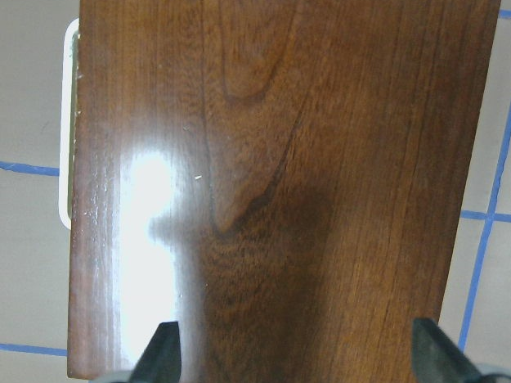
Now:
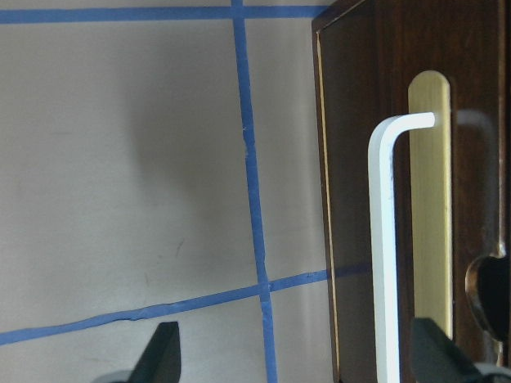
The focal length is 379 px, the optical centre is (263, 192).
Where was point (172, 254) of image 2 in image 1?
[38, 130]
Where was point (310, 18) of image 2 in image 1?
out of view
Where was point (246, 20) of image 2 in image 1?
out of view
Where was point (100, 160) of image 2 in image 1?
[2, 51]
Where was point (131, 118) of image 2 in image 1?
[26, 26]
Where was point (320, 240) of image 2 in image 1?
hidden
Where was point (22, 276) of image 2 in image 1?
out of view
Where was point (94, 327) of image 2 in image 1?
out of view
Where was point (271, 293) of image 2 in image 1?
hidden
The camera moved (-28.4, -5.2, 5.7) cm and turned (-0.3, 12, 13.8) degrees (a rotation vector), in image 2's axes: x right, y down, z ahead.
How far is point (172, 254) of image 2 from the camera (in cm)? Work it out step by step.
Match in image 1: (38, 130)
Lens distortion: small
Without the rotation = (38, 130) rotated by (0.3, -12, -13.8) degrees = (-97, 193)
Parallax in x = -97 − 172 = -269 px
Pixels from centre = -97 − 263 = -360 px
Depth = (focal length × move right − pixels from centre × move ahead) / parallax = (379 × (-28.4) − (-360) × 5.7) / (-269) = (-10763.6 − (-2052)) / (-269) = -8711.6 / (-269) = 32.4 cm
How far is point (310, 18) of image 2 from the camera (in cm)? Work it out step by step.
Match in image 1: out of view, so can't triangulate
Depth ≈ 32.8 cm
